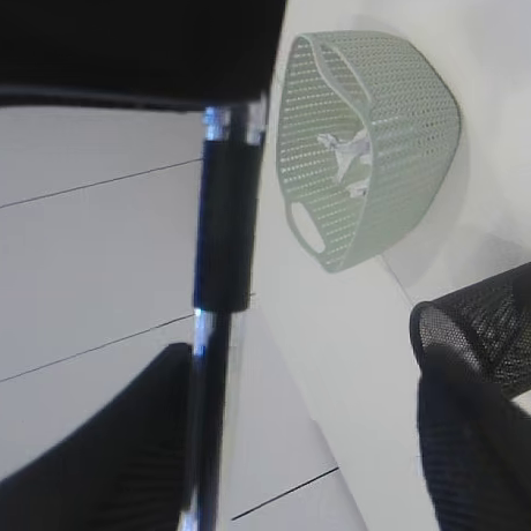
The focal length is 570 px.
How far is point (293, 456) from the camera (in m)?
1.039
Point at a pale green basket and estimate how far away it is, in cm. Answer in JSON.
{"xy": [390, 105], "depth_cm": 41.4}
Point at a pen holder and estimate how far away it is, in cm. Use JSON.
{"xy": [517, 324], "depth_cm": 36.1}
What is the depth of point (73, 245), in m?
1.228
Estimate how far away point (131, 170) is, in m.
1.364
